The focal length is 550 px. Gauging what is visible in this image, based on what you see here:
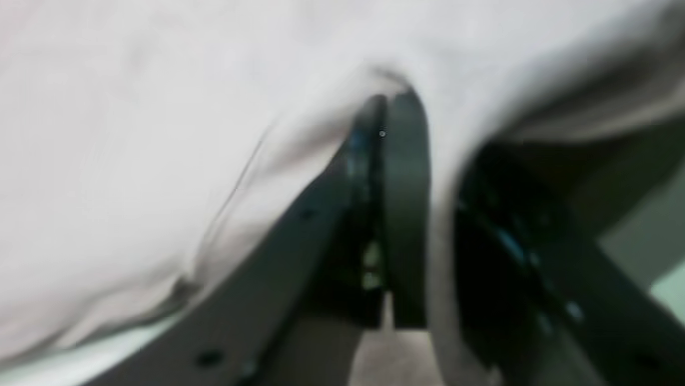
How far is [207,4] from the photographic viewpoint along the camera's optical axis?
22.0cm

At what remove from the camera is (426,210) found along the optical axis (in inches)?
3.65

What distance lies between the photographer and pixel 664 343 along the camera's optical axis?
55 mm

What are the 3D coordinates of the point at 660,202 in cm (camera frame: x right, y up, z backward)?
(8.7, -0.3, -13.7)

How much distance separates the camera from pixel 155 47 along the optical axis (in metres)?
0.232

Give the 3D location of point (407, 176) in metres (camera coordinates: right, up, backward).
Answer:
(0.011, 0.003, -0.093)

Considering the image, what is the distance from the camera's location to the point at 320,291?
0.076 meters

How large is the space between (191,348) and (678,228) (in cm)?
12.7

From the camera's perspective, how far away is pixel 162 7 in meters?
0.232

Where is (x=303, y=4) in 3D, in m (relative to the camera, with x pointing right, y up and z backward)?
(-0.013, 0.066, -0.197)

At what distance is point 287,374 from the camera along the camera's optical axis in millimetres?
67

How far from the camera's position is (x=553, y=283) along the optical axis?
66 millimetres

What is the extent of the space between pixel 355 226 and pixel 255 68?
0.132 meters

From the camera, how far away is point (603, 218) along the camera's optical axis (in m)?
0.142
